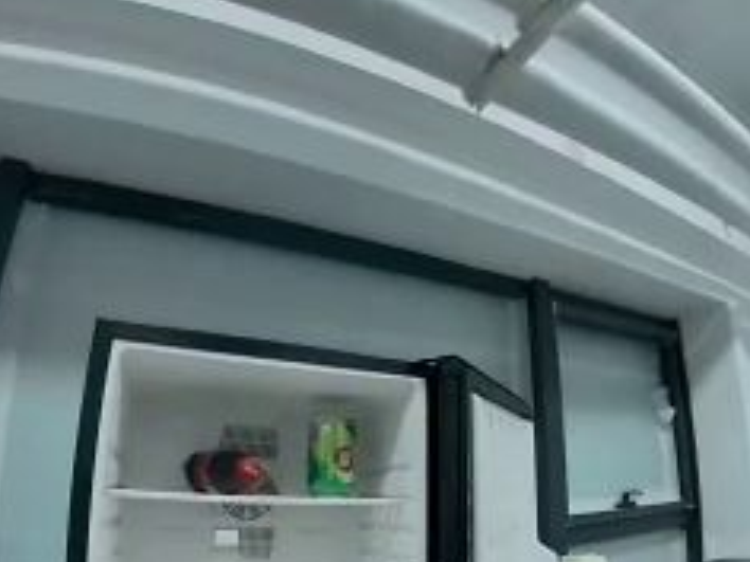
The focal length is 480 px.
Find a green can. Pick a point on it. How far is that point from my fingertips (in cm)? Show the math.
Where the fingertips would meet: at (435, 550), depth ~ 11.0 cm
Green can: at (328, 465), depth ~ 61.8 cm
Ahead = object depth - fingertip depth = 61.8 - 11.0 = 50.8 cm
Right of the fingertips ~ -10.6 cm
Down from the fingertips ~ 12.6 cm
Straight-line distance = sqrt(ahead**2 + right**2 + down**2) = sqrt(50.8**2 + (-10.6)**2 + 12.6**2) = 53.4 cm
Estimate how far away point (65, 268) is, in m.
1.060
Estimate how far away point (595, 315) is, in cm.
186.4
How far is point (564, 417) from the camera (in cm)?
171.5
